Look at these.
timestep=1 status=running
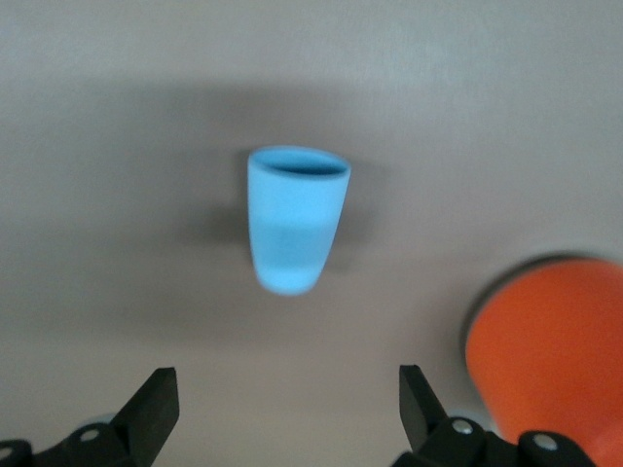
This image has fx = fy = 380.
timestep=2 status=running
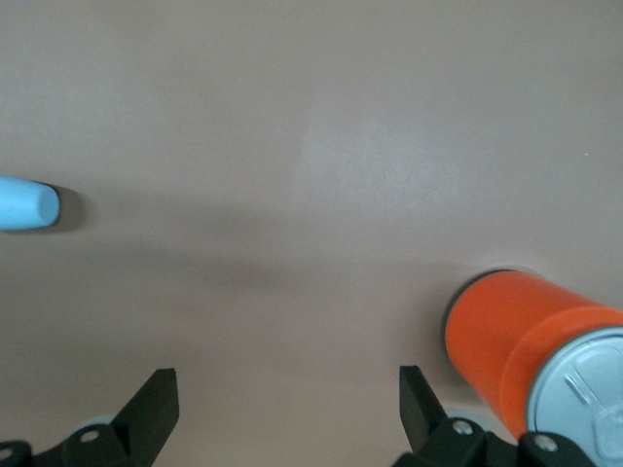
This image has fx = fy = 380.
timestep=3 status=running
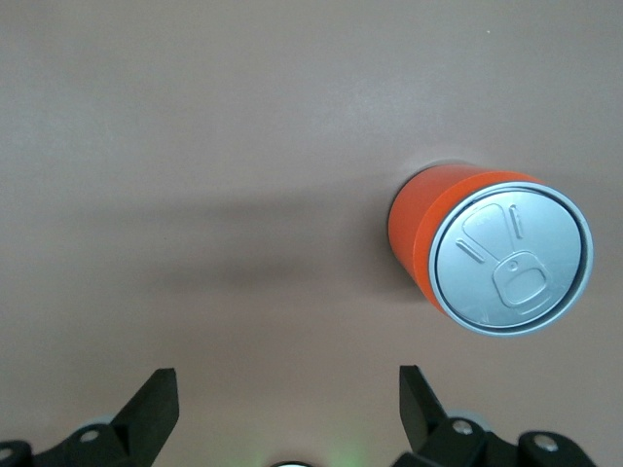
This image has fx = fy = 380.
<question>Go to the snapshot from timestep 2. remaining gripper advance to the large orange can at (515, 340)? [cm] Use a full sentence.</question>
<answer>Measured along the approach axis, the fingertips are short of the large orange can at (515, 340) by 21.7 centimetres.</answer>
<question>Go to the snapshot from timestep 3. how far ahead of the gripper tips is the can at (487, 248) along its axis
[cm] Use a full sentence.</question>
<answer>Measured along the approach axis, the fingertips are short of the can at (487, 248) by 21.5 centimetres.</answer>
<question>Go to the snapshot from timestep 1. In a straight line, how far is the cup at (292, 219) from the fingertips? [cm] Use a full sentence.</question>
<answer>The gap from the gripper tips to the cup at (292, 219) is around 12.7 centimetres.</answer>
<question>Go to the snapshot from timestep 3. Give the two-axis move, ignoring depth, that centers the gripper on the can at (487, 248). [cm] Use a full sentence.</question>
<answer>For the TCP to aim directly at the can at (487, 248), the required in-plane correction is 18.7 centimetres right and 2.1 centimetres up.</answer>
